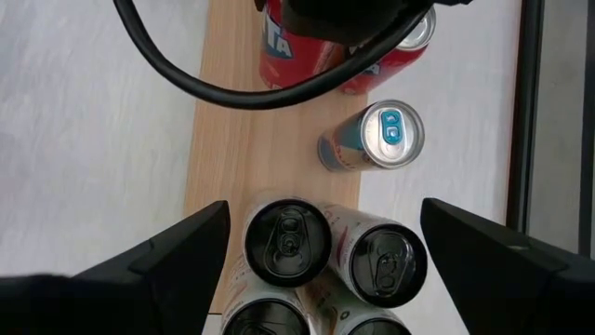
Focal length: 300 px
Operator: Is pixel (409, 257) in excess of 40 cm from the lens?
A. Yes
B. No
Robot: B
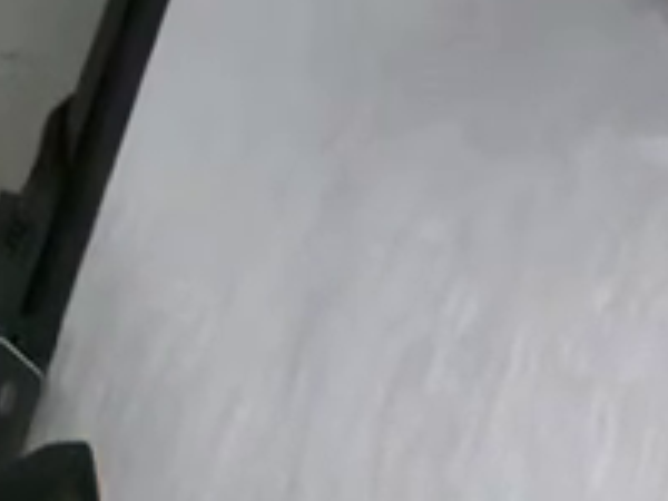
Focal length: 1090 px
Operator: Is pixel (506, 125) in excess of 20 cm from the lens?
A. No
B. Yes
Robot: B
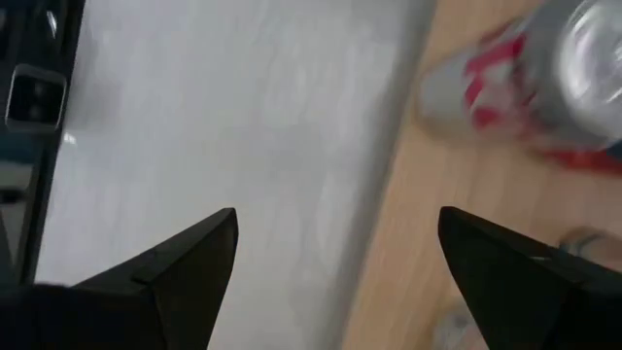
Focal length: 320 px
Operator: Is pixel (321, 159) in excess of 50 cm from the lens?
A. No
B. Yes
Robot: A
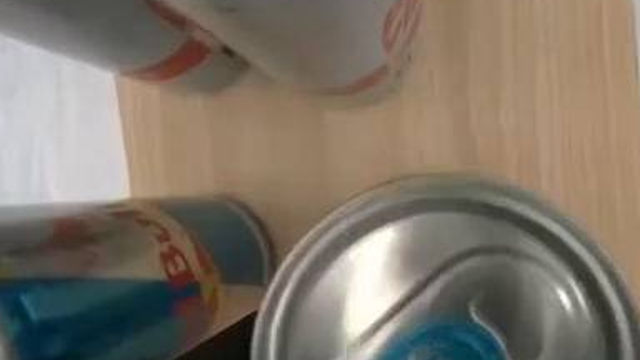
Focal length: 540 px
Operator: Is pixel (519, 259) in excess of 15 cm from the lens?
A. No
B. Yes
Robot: A
